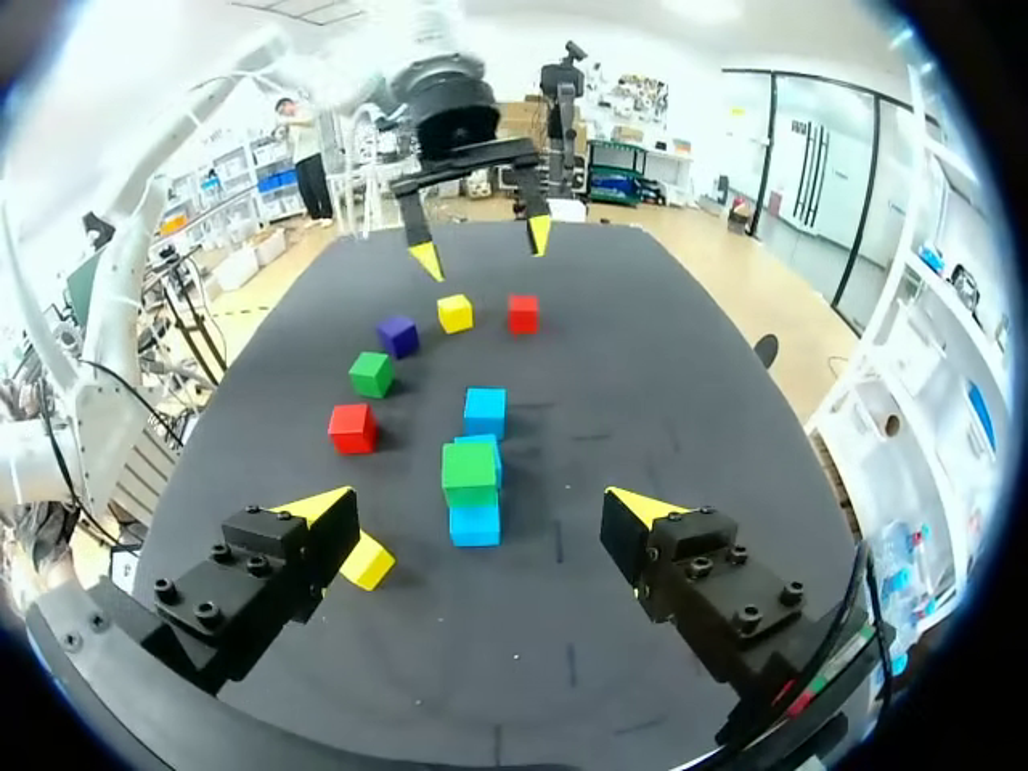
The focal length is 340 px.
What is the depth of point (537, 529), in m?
0.215
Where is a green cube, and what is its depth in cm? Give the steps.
Pixel: (469, 465)
Edge pixels: (442, 475), (495, 475)
Size in pixels = 495 - 442 = 53 px
Physical size ~ 3.0 cm
Depth = focal length * physical size / size in pixels = 340 * 3.0 / 53 = 19.2 cm
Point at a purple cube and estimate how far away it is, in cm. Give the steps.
Pixel: (397, 333)
Edge pixels: (392, 319), (407, 356)
Size in pixels = sqrt((407 - 392)**2 + (356 - 319)**2) = 40 px
Physical size ~ 4.2 cm
Depth = focal length * physical size / size in pixels = 340 * 4.2 / 40 = 35.7 cm
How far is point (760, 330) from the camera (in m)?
1.688
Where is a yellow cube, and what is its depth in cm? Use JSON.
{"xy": [455, 309], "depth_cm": 35.9}
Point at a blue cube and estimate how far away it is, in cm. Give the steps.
Pixel: (487, 402)
Edge pixels: (464, 412), (504, 414)
Size in pixels = sqrt((504 - 464)**2 + (414 - 412)**2) = 40 px
Physical size ~ 3.0 cm
Depth = focal length * physical size / size in pixels = 340 * 3.0 / 40 = 25.5 cm
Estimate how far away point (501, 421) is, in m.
0.254
